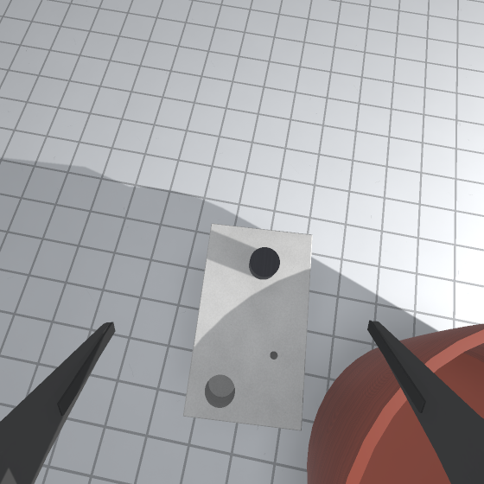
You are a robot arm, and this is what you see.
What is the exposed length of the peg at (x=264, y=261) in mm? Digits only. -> 13
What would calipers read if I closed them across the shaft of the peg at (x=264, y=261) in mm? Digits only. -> 16
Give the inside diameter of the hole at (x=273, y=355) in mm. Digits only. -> 4
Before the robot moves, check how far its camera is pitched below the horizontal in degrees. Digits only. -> 76
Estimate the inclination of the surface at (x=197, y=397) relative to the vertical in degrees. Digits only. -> 90
